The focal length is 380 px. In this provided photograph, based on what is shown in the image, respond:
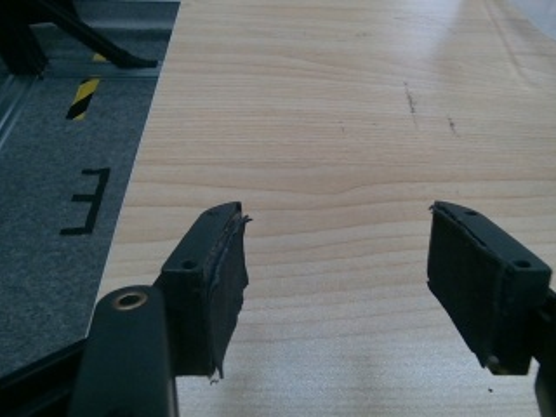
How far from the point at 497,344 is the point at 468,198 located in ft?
0.390

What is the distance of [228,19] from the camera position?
27.1 cm

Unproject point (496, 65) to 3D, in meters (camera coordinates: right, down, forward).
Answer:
(0.146, -0.096, 0.243)

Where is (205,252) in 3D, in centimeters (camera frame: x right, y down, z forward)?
(-1.4, 0.9, 7.7)

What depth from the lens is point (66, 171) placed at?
3.432 ft

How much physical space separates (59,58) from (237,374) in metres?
1.543

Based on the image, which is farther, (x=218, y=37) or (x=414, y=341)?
(x=218, y=37)

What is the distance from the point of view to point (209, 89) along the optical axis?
0.224 metres

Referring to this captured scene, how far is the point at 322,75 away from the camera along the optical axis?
0.766ft

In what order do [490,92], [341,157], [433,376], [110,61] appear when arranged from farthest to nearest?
1. [110,61]
2. [490,92]
3. [341,157]
4. [433,376]

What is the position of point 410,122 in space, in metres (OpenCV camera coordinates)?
(0.075, -0.049, 0.209)

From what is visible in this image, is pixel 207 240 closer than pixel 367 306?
Yes

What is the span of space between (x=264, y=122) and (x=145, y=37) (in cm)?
138.2

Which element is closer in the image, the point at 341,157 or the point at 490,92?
the point at 341,157

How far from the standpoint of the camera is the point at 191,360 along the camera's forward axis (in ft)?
0.244

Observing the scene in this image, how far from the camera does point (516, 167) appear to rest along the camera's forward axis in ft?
0.621

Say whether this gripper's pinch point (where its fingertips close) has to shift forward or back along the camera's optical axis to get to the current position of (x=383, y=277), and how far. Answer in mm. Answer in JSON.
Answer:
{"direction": "forward", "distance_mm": 41}

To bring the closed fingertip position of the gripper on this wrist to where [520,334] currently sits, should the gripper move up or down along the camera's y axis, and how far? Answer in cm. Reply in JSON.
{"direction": "down", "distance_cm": 1.7}

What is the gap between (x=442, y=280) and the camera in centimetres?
9.5

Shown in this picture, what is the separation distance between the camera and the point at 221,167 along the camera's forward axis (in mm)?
189

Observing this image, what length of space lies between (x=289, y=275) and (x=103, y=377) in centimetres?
10.5

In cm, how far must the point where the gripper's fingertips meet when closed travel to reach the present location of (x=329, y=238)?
5.2

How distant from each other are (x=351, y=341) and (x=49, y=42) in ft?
5.422

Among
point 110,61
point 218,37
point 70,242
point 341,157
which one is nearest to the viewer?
point 341,157

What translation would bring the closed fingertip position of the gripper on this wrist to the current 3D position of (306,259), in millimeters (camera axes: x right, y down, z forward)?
(-4, 14, 45)

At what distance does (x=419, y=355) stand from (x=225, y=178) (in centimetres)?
11.5

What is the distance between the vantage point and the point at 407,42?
0.258 m
